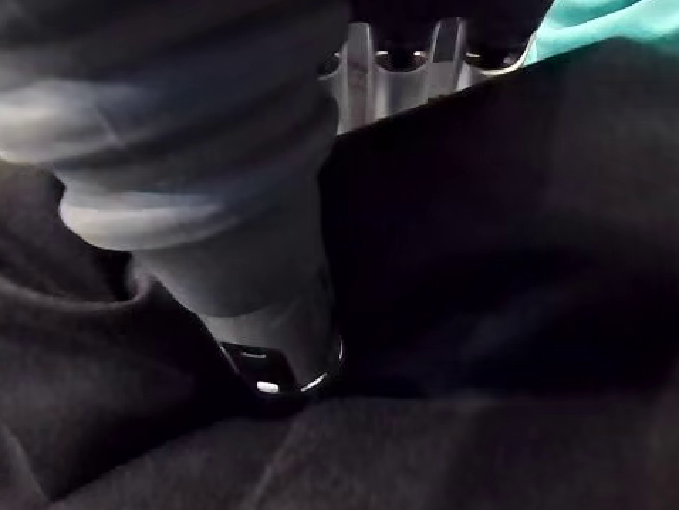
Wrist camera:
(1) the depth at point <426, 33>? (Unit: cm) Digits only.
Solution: 8.4
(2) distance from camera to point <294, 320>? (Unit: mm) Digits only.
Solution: 78
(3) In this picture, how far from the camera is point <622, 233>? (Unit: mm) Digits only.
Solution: 103
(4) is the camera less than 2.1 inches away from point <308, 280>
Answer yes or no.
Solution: No.
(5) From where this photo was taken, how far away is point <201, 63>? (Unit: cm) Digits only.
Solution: 4.6
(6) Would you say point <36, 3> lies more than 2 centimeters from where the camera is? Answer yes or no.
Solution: Yes.
